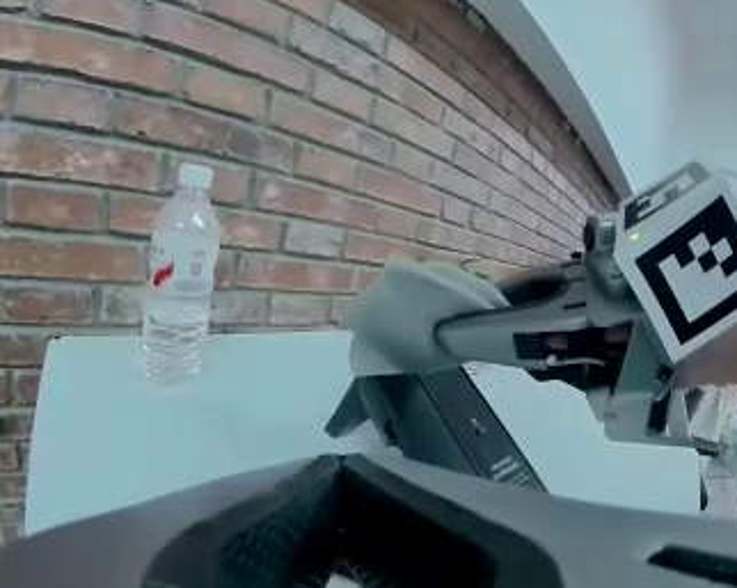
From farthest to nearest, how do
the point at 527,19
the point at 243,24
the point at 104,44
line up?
the point at 527,19, the point at 243,24, the point at 104,44

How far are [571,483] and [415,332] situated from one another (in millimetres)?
284

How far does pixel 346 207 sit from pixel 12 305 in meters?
0.50

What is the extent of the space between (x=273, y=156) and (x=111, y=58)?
0.24 meters

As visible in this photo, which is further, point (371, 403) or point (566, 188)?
point (566, 188)

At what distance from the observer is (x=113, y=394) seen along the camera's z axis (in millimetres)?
279

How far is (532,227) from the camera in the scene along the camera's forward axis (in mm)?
1071

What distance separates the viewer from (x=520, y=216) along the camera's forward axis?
0.99m

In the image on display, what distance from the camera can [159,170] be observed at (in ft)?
1.19

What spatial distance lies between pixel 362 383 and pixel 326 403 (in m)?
0.13

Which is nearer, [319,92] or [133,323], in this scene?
[133,323]

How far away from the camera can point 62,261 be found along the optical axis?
12.42 inches

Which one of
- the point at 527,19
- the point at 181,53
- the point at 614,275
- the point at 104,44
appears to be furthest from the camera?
the point at 527,19

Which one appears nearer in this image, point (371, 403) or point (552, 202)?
point (371, 403)

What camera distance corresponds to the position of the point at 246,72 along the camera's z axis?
1.274ft

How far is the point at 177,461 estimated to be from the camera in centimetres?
23.7

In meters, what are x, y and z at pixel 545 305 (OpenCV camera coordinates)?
(0.106, 0.007, 0.198)

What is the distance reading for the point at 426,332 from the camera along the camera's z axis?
0.25m

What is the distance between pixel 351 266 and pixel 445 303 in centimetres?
39.0

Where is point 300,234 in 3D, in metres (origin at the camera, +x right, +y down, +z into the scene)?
(-0.105, -0.093, 0.526)

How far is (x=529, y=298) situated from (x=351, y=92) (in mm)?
438

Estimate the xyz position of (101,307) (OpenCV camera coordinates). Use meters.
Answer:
(-0.333, 0.018, 0.361)

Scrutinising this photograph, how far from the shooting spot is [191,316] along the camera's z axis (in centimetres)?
31.6
